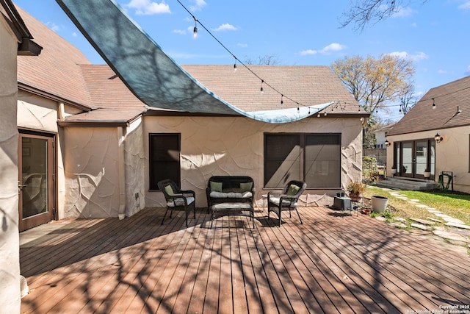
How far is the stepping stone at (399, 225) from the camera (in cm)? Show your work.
Edge pixels: (390, 223), (407, 227)
True size ≈ 36.5 cm
Apparent size = √((407 - 390)² + (227 - 223)²) = 17 px
Focal length ≈ 210 px
Distance = focal length × true size / apparent size = 210 × 36.5 / 17 = 450.9 cm
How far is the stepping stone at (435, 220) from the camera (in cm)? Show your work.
Edge pixels: (426, 218), (442, 222)
True size ≈ 36.8 cm
Apparent size = √((442 - 426)² + (222 - 218)²) = 16 px
Distance = focal length × true size / apparent size = 210 × 36.8 / 16 = 483.0 cm
